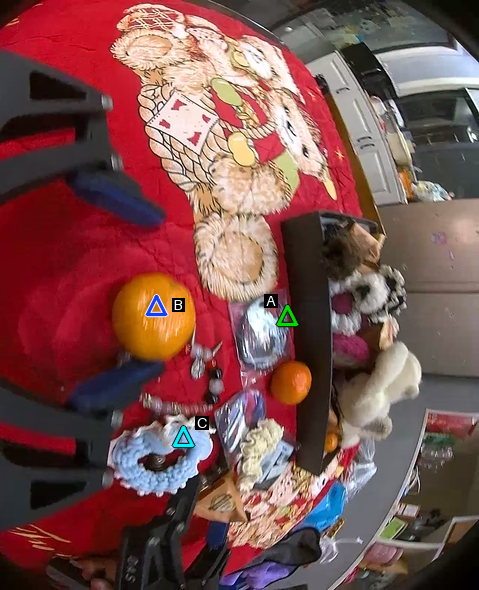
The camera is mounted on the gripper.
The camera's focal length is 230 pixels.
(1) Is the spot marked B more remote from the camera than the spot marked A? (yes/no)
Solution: No
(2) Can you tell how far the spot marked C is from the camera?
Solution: About 10.4 cm
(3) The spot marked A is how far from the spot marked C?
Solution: About 12.7 cm
